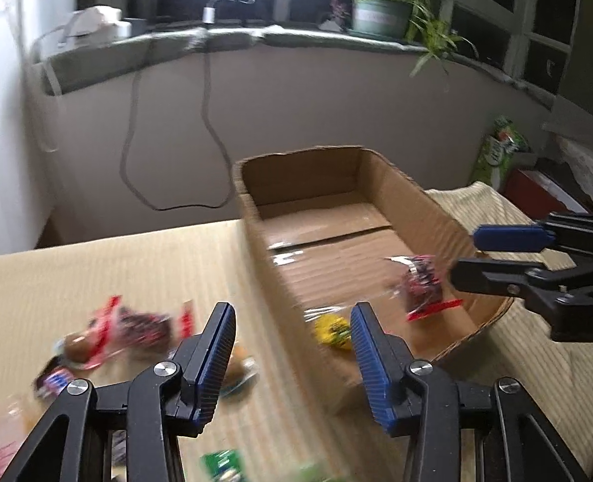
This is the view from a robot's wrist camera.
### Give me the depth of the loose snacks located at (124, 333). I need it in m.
Approx. 0.19 m

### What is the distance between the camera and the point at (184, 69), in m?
Approx. 0.46 m

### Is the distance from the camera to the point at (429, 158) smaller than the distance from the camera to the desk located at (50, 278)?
No

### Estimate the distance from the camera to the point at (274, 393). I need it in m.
Approx. 0.20 m

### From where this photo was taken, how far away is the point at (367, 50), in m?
Approx. 0.54 m

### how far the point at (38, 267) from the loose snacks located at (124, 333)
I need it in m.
Approx. 0.17 m

